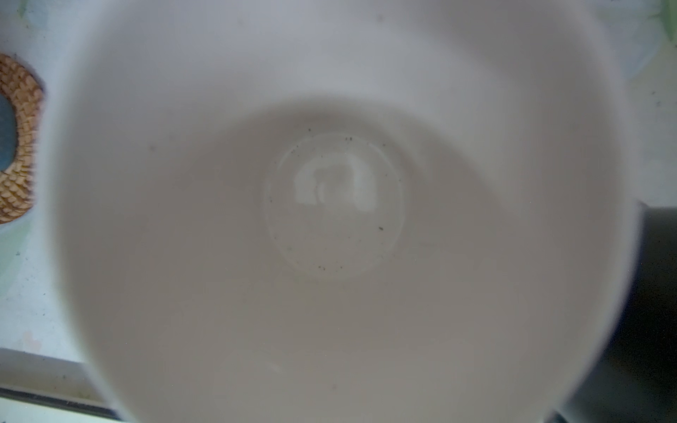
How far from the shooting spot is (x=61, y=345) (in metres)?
0.173

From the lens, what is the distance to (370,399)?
6.7 centimetres

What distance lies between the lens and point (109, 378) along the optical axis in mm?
48

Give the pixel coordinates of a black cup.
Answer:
[656,293]

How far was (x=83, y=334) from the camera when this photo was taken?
0.049 meters

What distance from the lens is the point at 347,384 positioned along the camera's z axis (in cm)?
7.1
